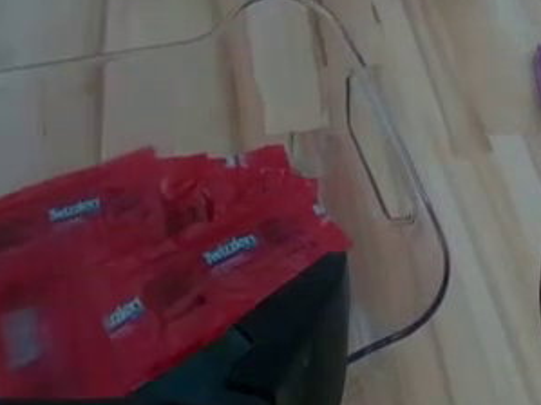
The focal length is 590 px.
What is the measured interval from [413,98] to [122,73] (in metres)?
0.183

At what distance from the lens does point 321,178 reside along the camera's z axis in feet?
1.116

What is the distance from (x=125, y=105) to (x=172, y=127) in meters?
0.033

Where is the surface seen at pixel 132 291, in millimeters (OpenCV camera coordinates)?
(-58, 39, 274)

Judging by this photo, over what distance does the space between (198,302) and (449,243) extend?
0.456ft

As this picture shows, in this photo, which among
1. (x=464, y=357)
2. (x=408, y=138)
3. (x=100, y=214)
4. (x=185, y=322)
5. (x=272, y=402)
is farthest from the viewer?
(x=408, y=138)

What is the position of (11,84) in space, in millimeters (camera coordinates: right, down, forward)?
(-152, -71, 380)

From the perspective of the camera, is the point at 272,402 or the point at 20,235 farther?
the point at 20,235

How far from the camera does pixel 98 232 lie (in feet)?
0.982

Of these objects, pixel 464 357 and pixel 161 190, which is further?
pixel 161 190

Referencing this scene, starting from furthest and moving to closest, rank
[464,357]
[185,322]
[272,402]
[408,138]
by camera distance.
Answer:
1. [408,138]
2. [464,357]
3. [185,322]
4. [272,402]

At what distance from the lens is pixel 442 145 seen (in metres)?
0.351

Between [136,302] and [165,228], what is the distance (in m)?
0.041

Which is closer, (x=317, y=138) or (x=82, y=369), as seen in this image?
(x=82, y=369)

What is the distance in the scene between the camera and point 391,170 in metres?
0.341

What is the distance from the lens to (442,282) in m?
0.303

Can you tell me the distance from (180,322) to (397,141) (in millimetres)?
170

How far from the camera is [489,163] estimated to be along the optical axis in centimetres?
34.3

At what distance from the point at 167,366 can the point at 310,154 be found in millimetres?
148

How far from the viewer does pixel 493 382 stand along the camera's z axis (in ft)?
0.899

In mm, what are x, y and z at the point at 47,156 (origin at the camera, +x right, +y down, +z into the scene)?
(-121, -26, 351)

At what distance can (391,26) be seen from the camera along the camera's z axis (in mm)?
408

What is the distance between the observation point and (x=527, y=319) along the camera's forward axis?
0.953ft
